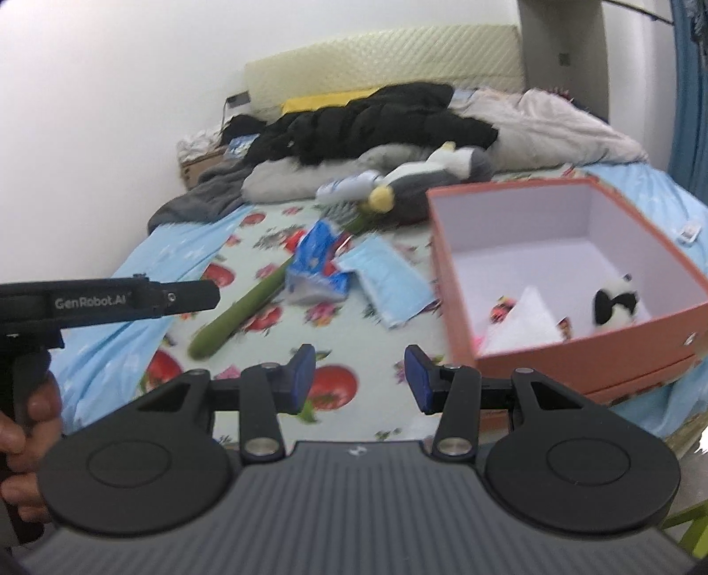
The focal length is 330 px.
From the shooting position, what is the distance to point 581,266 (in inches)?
17.46

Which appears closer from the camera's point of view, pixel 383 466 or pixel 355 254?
pixel 383 466

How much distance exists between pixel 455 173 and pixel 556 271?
11.81 inches

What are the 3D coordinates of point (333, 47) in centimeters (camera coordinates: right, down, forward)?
(-16.1, -146.2, 172.1)

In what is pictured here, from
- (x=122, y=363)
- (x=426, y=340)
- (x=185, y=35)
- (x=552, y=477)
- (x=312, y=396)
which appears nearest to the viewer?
(x=552, y=477)

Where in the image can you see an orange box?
(575,358)

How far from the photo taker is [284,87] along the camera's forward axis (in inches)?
73.76

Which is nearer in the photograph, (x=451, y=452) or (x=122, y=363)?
(x=451, y=452)

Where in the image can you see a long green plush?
[239, 310]

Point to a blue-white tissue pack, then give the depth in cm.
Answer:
[317, 266], 53.1 cm

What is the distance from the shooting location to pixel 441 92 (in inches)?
39.63

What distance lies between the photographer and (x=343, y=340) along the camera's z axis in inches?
17.31

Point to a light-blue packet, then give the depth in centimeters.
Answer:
(385, 279), 51.4 centimeters

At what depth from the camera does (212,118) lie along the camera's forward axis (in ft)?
6.629

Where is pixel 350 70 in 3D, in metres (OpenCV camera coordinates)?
(-0.054, -1.313, 1.796)

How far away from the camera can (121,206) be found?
1.355m

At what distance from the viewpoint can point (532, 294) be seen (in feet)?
1.205

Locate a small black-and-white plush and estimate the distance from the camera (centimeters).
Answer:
(617, 303), 29.8 centimeters

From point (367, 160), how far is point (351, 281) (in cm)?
41.8

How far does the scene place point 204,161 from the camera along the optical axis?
1.825 metres

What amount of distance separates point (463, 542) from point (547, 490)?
2.0 centimetres

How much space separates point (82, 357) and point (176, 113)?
1880mm
